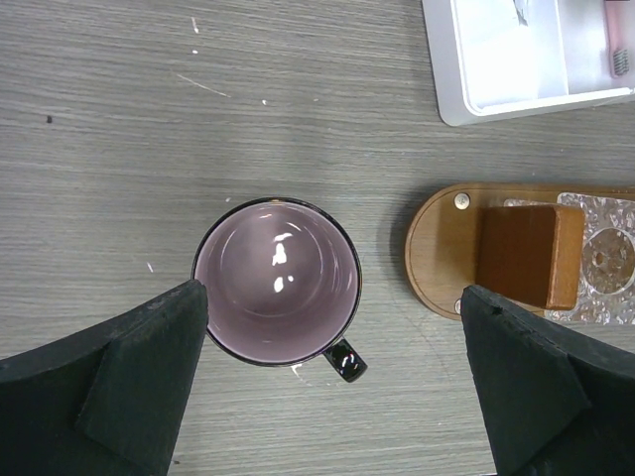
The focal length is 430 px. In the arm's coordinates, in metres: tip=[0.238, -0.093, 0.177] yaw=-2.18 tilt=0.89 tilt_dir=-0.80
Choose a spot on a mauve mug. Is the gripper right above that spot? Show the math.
Mauve mug: pixel (277, 267)
Where the gripper would land: (287, 265)
Offset right in the image ~ -0.007 m
Offset up in the image ~ -0.002 m
Image right, in the arm's axes = (cos(yaw), sin(yaw)) = (cos(-2.18), sin(-2.18)) = (-0.572, -0.820)
Image up, in the arm's axes = (-sin(yaw), cos(yaw)) = (0.820, -0.572)
Move = offset right * image right + offset up * image up = -0.007 * (-0.572, -0.820) + (-0.002) * (0.820, -0.572) = (0.002, 0.007) m
New position = tip + move = (0.238, -0.093) + (0.002, 0.007) = (0.240, -0.086) m
Length of the move = sqrt(0.002**2 + 0.007**2) = 0.007 m
Lined up (within 0.02 m)? 0.007 < 0.02, so yes
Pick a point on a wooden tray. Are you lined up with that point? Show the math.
Wooden tray: pixel (441, 243)
Where the gripper would land: (287, 265)
Offset right in the image ~ 0.107 m
Offset up in the image ~ 0.015 m
Image right, in the arm's axes = (cos(yaw), sin(yaw)) = (cos(-2.18), sin(-2.18)) = (-0.572, -0.820)
Image up, in the arm's axes = (-sin(yaw), cos(yaw)) = (0.820, -0.572)
Move = offset right * image right + offset up * image up = 0.107 * (-0.572, -0.820) + 0.015 * (0.820, -0.572) = (-0.049, -0.096) m
New position = tip + move = (0.238, -0.093) + (-0.049, -0.096) = (0.189, -0.189) m
Length of the move = sqrt((-0.049)**2 + (-0.096)**2) = 0.108 m
Lined up (within 0.02 m)? 0.108 >= 0.02, so no
